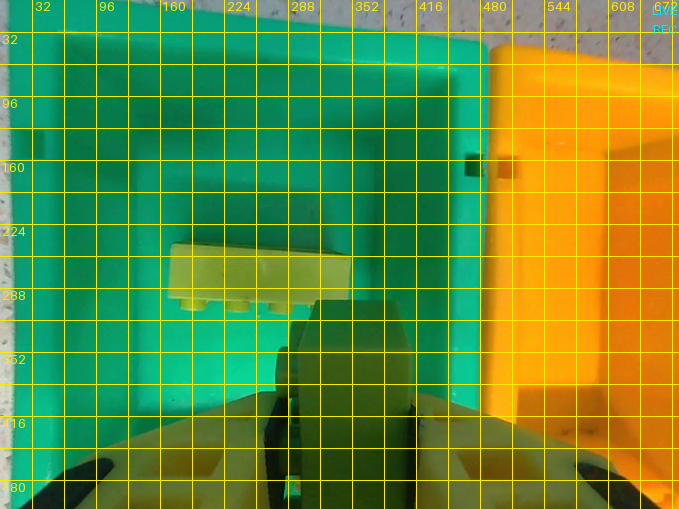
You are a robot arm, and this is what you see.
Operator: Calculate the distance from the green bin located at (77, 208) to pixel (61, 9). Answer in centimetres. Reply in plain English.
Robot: The direct distance between the green bin located at (77, 208) and pixel (61, 9) works out to 4.7 centimetres.
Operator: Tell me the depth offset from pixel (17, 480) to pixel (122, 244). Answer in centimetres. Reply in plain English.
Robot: Relative to pixel (17, 480), pixel (122, 244) is further back by 5.2 centimetres.
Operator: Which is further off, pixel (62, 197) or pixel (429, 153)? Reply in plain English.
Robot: Between pixel (62, 197) and pixel (429, 153), the greater distance from the camera belongs to pixel (429, 153).
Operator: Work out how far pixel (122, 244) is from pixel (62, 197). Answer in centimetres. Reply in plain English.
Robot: Taking depth into account, pixel (122, 244) and pixel (62, 197) are 5.2 centimetres apart.
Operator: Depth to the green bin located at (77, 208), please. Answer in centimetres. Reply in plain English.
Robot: The camera sees the green bin located at (77, 208) at a depth of 11.4 centimetres.
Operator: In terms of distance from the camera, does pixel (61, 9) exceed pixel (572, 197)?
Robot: No.
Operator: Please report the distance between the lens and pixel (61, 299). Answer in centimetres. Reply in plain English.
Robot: In this image, the depth of pixel (61, 299) is roughly 10.6 centimetres.
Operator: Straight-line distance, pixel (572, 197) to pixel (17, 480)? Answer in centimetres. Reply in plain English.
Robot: The distance from pixel (572, 197) to pixel (17, 480) is 23.7 centimetres.
